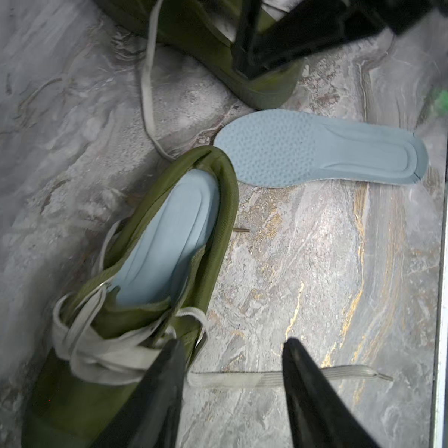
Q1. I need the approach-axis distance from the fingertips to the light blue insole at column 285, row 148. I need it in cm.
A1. Around 21.7 centimeters

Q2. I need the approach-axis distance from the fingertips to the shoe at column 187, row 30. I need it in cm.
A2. Around 21.5 centimeters

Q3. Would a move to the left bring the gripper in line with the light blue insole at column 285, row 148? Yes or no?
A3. No

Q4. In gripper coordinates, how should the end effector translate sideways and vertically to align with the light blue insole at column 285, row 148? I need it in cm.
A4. 5.4 centimeters right; 2.2 centimeters up

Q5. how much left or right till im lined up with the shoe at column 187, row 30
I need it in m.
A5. 0.044 meters left

